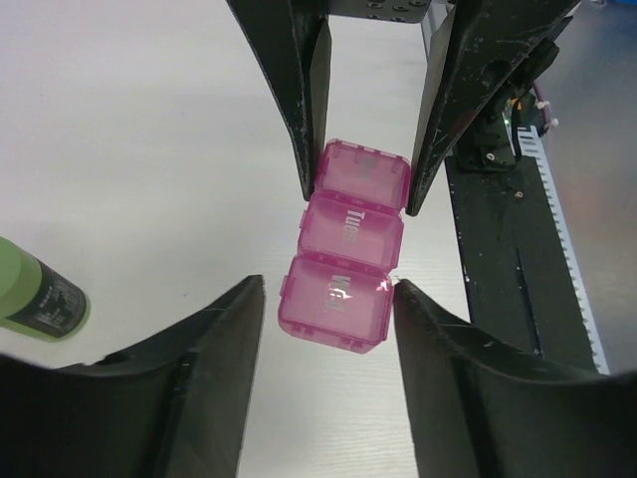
> I want the one farther from the camera, pixel (402, 98) or pixel (596, 253).
pixel (402, 98)
> What's the spatial distance between pixel (402, 98) and pixel (268, 53)?
406 millimetres
> Of pixel (85, 303) and pixel (268, 53), which is a longer way from the camera?
pixel (85, 303)
> Tell me how far into the scene pixel (2, 144) sits, measured from the camera.
392 millimetres
> Is pixel (234, 60) more distant from the camera than 1000 millimetres? (Y/N)
N
> What's the camera's distance to pixel (441, 76)?
117 millimetres
> Report the point-to-point distance between pixel (234, 60) and pixel (441, 76).
427 millimetres
